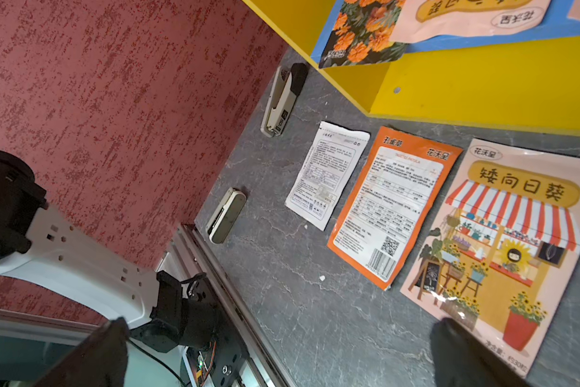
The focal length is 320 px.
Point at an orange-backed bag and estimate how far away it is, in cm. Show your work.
Pixel: (407, 167)
Edge pixels: (355, 267), (422, 138)
Apparent size = √((422 - 355)² + (267 - 138)²) = 145 px
Actual size ≈ 16.9 cm
Depth = focal length · actual size / apparent size = 320 · 16.9 / 145 = 37.3 cm
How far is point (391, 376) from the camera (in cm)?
31.6
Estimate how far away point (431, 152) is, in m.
0.38
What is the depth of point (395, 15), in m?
0.30
